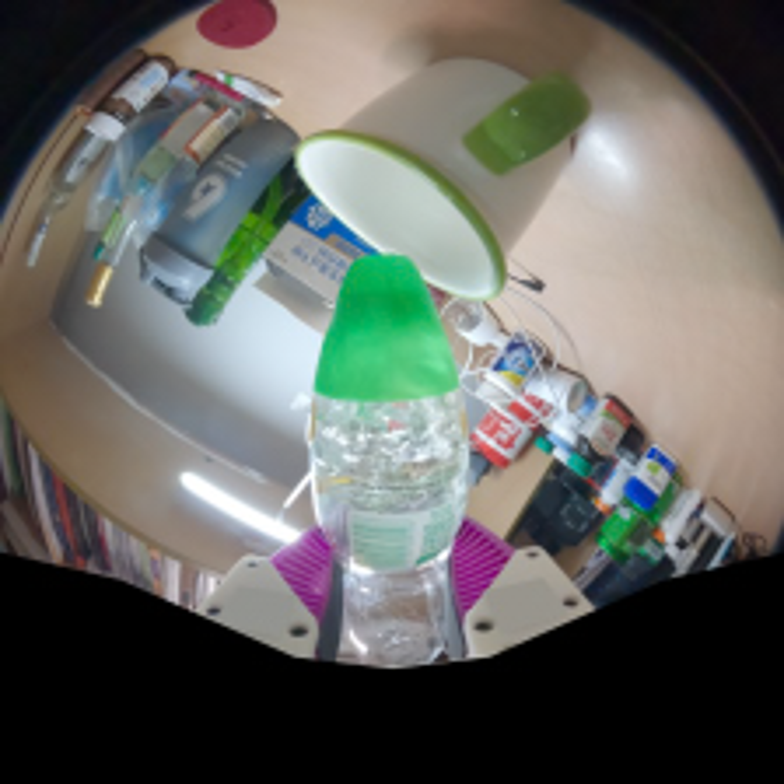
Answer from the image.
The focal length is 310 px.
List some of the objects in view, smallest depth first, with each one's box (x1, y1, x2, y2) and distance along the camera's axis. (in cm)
1. gray plastic container: [140, 119, 301, 304]; 21.5 cm
2. book: [164, 556, 182, 606]; 26.3 cm
3. book: [178, 564, 196, 609]; 27.6 cm
4. blue and white box: [262, 196, 374, 304]; 30.8 cm

